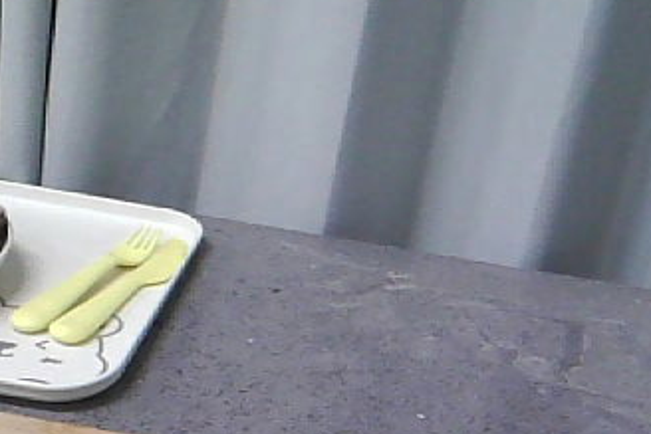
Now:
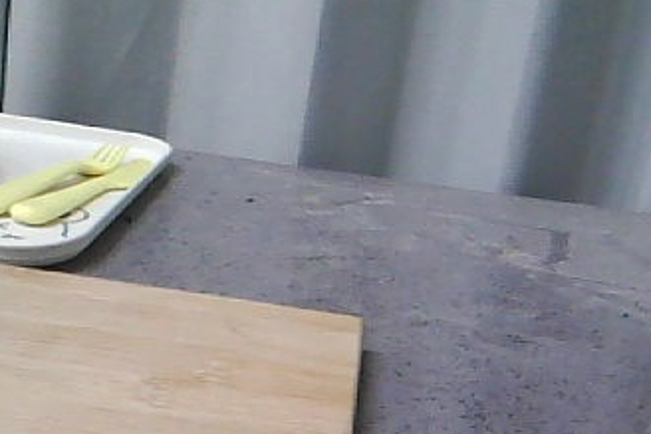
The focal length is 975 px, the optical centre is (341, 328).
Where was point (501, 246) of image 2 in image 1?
[515, 348]
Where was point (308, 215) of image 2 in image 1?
[331, 307]
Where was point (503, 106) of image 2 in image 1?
[527, 181]
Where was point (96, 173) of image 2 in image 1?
[130, 265]
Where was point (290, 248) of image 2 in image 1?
[312, 359]
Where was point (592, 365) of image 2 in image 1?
out of view
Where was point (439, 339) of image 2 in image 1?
out of view
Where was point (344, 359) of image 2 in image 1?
out of view
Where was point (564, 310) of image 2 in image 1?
out of view
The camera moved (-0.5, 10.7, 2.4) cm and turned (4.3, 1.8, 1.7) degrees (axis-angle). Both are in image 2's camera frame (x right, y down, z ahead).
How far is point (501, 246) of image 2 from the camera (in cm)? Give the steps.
Same point in image 1: (515, 348)
Lens distortion: small
With the camera's turn undone = (515, 348) rotated by (-4.3, -1.8, -1.7) degrees = (486, 416)
Shift in y = 416 - 246 = 170 px
Pixels from centre = 416 - 328 = 88 px
Depth = (focal length * move down - pixels from centre * move ahead) / shift = (975 * 10.7 - 88 * 2.4) / 170 = (10432.5 - 211.2) / 170 = 10221.3 / 170 = 60.1 cm
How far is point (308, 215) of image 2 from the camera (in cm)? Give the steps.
Same point in image 1: (331, 307)
Lens distortion: small
With the camera's turn undone = (331, 307) rotated by (-4.3, -1.8, -1.7) degrees = (301, 381)
Shift in y = 381 - 215 = 166 px
Pixels from centre = 381 - 328 = 53 px
Depth = (focal length * move down - pixels from centre * move ahead) / shift = (975 * 10.7 - 53 * 2.4) / 166 = (10432.5 - 127.2) / 166 = 10305.3 / 166 = 62.1 cm
